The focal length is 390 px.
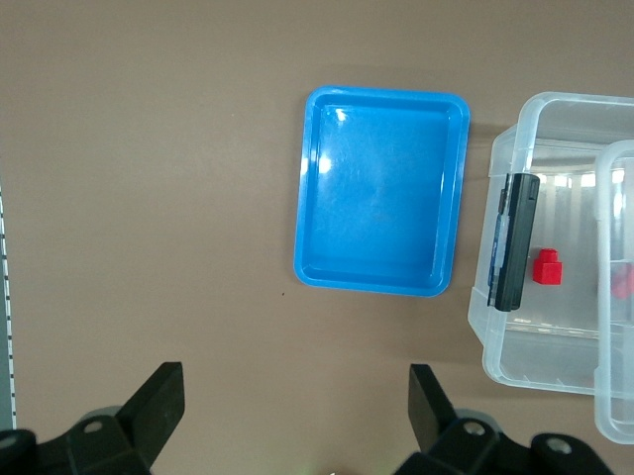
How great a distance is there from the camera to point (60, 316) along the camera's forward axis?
0.72m

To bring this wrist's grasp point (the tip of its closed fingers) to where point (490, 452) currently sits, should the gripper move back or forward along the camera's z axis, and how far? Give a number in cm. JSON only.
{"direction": "back", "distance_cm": 6.9}

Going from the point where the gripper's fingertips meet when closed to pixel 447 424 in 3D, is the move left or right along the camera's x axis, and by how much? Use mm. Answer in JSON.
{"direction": "right", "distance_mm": 48}

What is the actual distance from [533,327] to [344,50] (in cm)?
57.7

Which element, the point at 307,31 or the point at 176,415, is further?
the point at 307,31

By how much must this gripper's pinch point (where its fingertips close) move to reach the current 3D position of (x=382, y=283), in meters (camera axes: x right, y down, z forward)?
(0.118, 0.010, 0.498)

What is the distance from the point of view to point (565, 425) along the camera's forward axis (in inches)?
27.29

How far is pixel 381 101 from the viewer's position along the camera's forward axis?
621 millimetres

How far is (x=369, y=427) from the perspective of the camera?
0.72 m

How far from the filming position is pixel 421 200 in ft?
2.16

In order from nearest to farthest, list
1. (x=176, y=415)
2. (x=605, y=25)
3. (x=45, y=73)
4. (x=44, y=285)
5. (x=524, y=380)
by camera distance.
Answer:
(x=176, y=415) < (x=524, y=380) < (x=605, y=25) < (x=45, y=73) < (x=44, y=285)

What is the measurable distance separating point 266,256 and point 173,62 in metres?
0.37

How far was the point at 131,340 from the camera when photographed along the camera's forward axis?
2.371ft

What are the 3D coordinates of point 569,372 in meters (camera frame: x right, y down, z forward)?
(0.361, 0.190, 0.552)

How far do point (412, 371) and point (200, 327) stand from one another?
0.63 meters

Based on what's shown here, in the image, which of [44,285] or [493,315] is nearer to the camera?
[493,315]

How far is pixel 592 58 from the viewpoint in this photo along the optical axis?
0.61 meters

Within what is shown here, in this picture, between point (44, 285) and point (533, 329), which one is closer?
point (533, 329)

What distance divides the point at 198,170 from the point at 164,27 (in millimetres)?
247

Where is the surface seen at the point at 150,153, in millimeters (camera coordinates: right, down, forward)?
(-301, -156, 676)

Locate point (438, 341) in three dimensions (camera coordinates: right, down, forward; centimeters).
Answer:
(21.2, 18.0, 68.8)

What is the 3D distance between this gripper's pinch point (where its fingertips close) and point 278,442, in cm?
65.6

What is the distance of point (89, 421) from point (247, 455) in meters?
0.73

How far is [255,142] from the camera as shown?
2.175 ft

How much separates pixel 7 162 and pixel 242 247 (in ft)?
1.50

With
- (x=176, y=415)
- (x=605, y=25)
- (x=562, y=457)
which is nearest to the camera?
(x=562, y=457)

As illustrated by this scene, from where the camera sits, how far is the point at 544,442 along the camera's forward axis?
0.10 metres
